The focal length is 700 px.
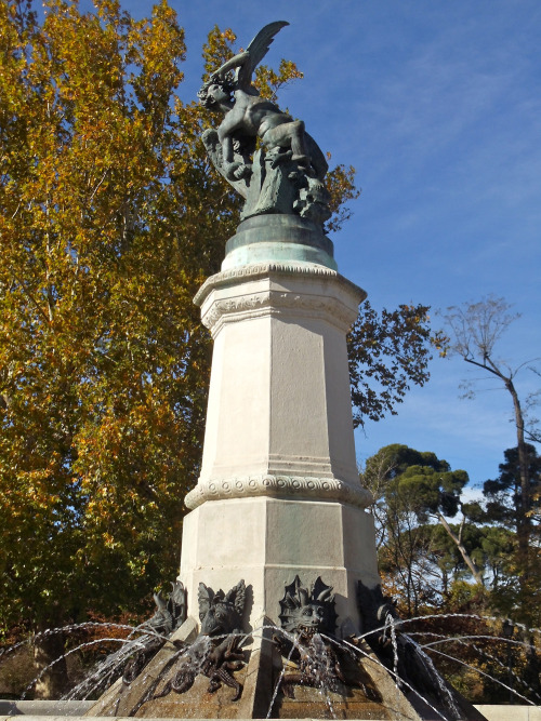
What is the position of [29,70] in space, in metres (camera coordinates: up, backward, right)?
(7.03, -16.92, -5.83)

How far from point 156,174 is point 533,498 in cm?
1371

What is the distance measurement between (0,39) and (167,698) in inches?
671

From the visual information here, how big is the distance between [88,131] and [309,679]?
1359cm

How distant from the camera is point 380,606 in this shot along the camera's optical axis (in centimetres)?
501

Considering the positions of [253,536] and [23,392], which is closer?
[253,536]

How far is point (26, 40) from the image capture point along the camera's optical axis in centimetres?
1727

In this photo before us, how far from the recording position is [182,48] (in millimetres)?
17969

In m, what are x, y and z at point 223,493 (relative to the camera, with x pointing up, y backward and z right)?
(-1.01, -5.31, -0.36)

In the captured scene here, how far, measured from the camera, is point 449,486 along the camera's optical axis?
1689 inches

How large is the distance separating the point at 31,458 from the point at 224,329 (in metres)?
7.35

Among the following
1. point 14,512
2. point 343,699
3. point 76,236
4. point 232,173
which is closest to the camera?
point 343,699

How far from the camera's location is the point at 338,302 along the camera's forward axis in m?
6.10

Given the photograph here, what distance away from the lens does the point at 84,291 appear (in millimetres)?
13828

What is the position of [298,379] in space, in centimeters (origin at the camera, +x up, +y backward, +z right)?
(-16, -579, 23)

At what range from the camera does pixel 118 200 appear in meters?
15.6

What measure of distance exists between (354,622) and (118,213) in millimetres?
12922

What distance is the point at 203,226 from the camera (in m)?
16.7

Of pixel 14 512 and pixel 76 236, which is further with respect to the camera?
pixel 76 236

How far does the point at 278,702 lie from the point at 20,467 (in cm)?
899

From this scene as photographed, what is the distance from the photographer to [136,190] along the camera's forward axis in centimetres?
1595

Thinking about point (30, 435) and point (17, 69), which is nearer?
point (30, 435)

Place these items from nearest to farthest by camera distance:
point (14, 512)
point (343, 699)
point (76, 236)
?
1. point (343, 699)
2. point (14, 512)
3. point (76, 236)
